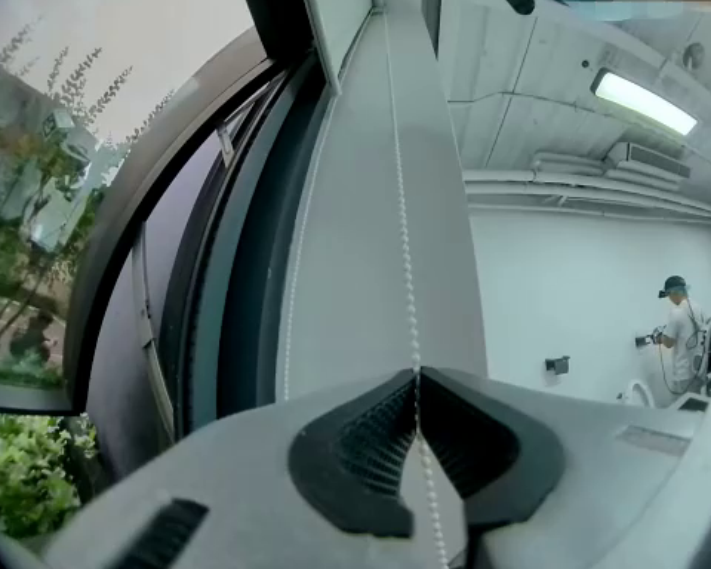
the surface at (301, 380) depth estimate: 9.5 in.
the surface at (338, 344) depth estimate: 9.5 in.
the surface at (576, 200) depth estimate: 57.2 in.
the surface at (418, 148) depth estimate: 11.2 in.
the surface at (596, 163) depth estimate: 44.1 in.
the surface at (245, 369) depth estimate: 8.6 in.
